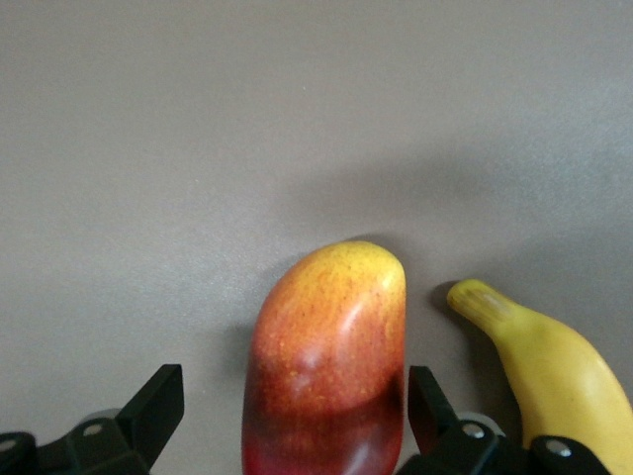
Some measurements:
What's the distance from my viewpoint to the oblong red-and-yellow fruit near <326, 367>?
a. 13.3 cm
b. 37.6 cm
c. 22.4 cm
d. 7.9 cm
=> a
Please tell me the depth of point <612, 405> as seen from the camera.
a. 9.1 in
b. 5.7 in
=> b
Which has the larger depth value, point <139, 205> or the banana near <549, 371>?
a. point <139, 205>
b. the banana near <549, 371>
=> a
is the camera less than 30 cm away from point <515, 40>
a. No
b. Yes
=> b
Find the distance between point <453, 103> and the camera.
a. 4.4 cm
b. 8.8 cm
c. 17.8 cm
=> c
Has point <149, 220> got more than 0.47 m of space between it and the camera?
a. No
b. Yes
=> a
